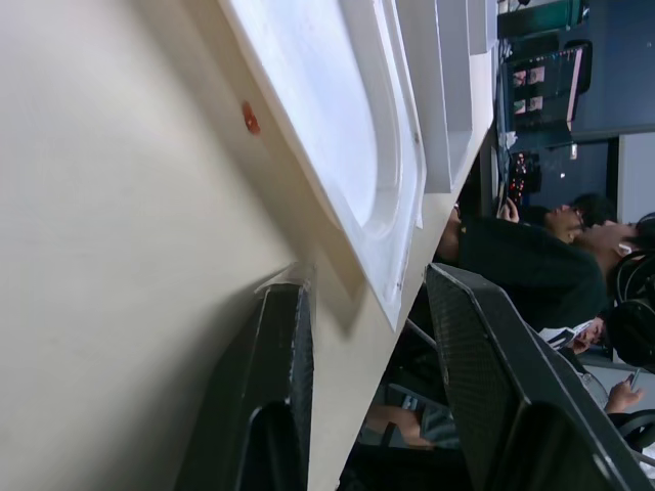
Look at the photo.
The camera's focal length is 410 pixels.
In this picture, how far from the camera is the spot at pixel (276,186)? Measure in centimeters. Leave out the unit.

9.5

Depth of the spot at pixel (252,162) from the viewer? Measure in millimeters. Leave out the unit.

88

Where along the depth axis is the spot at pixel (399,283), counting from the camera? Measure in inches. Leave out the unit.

5.7

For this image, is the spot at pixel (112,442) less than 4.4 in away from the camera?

yep

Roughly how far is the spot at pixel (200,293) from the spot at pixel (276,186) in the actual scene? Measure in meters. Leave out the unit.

0.032

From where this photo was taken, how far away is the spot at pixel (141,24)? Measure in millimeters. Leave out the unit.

65

